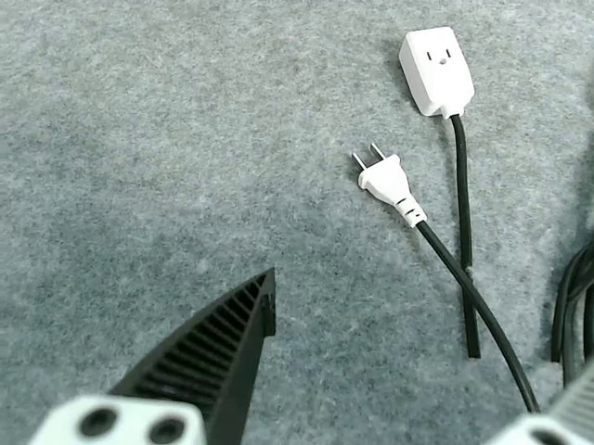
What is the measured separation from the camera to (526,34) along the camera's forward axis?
27.6cm

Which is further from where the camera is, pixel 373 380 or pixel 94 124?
pixel 94 124

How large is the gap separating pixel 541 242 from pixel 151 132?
220 millimetres

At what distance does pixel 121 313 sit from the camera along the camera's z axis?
0.657 feet

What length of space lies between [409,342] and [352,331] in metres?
0.03

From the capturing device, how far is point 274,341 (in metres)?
0.20

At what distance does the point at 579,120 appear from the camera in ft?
0.82

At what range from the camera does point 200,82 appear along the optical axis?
25.4cm

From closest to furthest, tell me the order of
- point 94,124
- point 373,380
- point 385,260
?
point 373,380, point 385,260, point 94,124

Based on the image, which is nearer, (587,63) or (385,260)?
(385,260)

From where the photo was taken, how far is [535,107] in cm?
25.3

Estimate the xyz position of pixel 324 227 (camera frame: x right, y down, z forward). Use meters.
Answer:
(0.015, 0.002, 0.219)

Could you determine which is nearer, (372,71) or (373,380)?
(373,380)

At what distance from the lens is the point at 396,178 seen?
8.57 inches

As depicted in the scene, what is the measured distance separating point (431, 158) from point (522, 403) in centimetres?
12.9

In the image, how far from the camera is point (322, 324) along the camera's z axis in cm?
20.0

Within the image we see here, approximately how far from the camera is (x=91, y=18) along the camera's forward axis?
10.71 inches

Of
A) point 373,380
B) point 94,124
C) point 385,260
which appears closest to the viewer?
point 373,380

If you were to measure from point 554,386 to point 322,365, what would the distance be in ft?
0.35

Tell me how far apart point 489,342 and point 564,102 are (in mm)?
159

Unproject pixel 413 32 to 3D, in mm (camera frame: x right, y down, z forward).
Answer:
(69, -111, 247)

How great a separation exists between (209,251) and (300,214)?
0.167 ft

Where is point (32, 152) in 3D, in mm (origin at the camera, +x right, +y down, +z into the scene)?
(-146, -39, 233)
